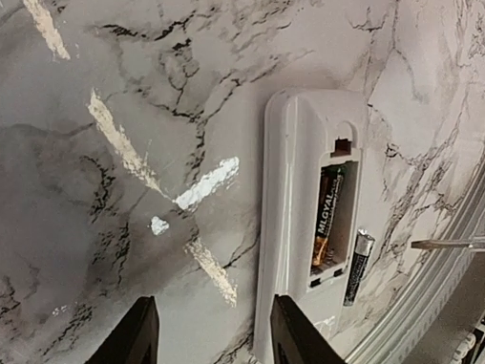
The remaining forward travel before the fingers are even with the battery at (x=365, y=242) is 0.057 metres.
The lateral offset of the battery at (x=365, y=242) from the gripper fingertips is 0.081 metres to the right.
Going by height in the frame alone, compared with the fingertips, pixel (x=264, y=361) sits lower.
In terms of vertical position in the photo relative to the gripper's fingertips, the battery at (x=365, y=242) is further up.
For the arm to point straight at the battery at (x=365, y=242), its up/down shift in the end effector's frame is 0.024 metres down.
